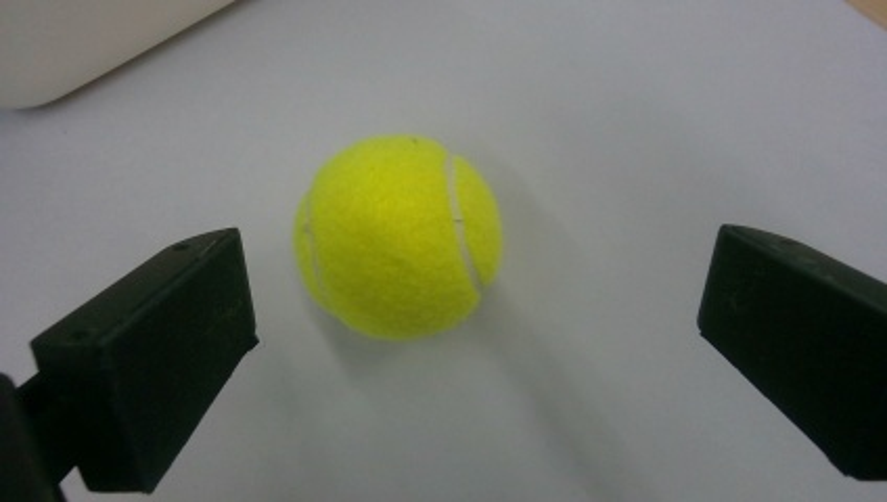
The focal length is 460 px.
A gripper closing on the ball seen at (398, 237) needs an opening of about 6.5 centimetres.
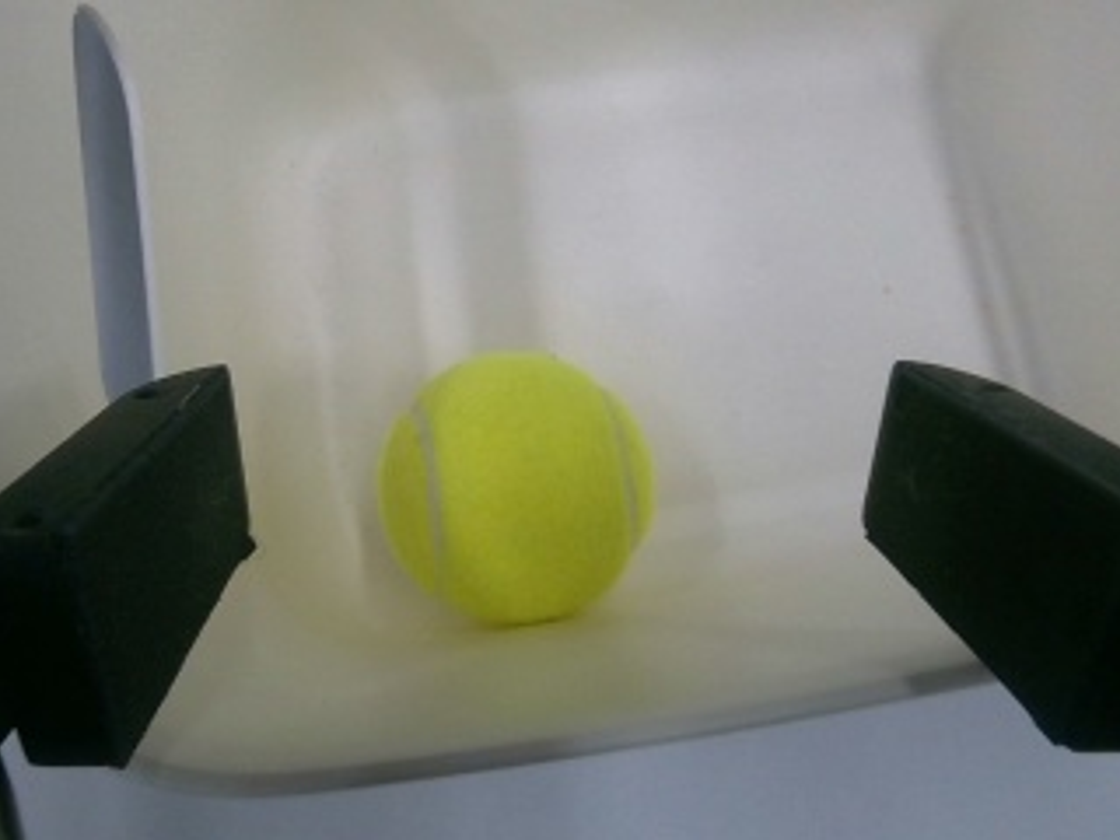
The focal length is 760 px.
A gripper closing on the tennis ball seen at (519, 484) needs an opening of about 6.3 centimetres.
